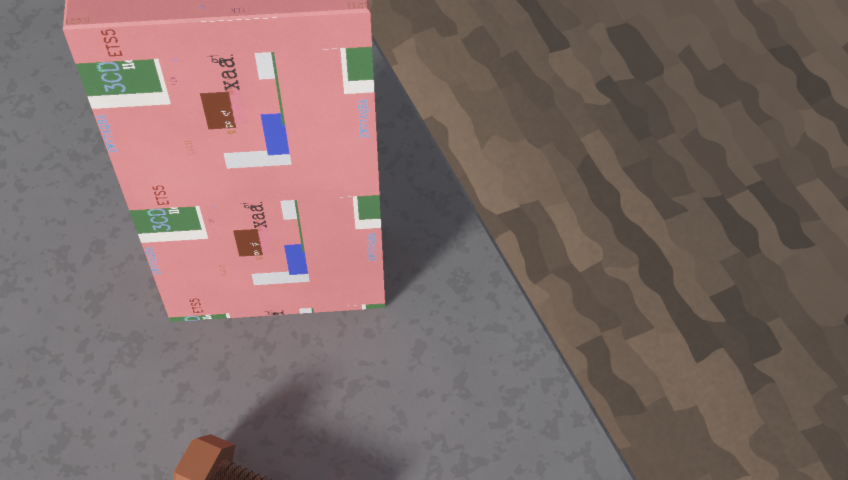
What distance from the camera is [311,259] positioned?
0.47 meters

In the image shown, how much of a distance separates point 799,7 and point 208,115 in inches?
51.48

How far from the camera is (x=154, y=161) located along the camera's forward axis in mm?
413

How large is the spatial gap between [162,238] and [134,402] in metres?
0.07

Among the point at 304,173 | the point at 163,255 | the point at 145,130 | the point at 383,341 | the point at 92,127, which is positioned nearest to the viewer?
the point at 145,130

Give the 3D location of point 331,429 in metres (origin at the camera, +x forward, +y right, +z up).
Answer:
(0.486, -0.035, -0.071)

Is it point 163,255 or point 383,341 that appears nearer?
point 163,255

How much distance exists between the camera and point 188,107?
0.39 meters

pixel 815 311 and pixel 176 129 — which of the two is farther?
pixel 815 311

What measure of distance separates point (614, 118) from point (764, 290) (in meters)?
0.27

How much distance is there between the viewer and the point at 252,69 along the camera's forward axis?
14.82 inches

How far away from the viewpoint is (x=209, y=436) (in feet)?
1.53

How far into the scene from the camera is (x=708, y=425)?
1.29m

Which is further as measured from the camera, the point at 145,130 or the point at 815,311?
the point at 815,311

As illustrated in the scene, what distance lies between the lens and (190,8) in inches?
14.10

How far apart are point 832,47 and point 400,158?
1122 millimetres

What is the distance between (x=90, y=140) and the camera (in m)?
0.55

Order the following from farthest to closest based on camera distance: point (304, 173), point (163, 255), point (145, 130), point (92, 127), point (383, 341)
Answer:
point (92, 127) → point (383, 341) → point (163, 255) → point (304, 173) → point (145, 130)

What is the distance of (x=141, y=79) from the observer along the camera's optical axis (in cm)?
37.7

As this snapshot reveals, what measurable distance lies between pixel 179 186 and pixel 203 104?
4.6 cm

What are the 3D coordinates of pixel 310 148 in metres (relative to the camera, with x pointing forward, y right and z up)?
(0.413, -0.036, 0.029)

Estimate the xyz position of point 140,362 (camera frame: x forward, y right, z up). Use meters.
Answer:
(0.500, -0.110, -0.048)

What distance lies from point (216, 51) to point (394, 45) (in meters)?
1.18
